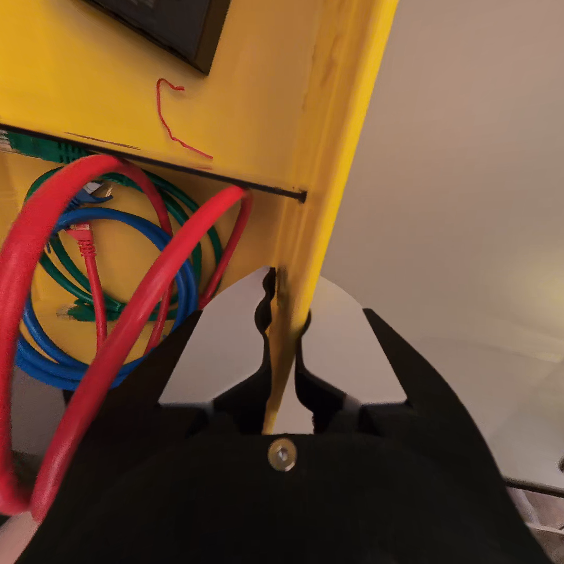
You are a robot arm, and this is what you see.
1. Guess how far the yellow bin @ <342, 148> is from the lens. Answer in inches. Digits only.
2.9
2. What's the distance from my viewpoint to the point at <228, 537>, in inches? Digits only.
1.6
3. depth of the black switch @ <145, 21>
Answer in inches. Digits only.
4.6
